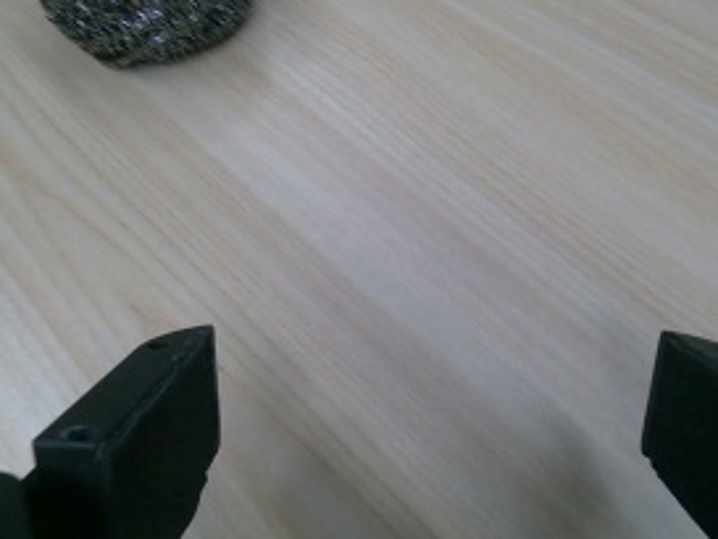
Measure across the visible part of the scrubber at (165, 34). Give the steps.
Physical size: about 4.5 cm
Edge pixels: (61, 34), (235, 34)
Apparent size = 235 - 61 = 174 px
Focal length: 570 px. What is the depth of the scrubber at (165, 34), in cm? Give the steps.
Depth = focal length * physical size / apparent size = 570 * 4.5 / 174 = 14.7 cm
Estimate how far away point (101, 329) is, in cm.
13.1
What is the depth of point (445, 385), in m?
0.125
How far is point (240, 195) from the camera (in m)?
0.143
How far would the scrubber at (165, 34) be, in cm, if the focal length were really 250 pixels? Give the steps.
Depth = focal length * physical size / apparent size = 250 * 4.5 / 174 = 6.5 cm
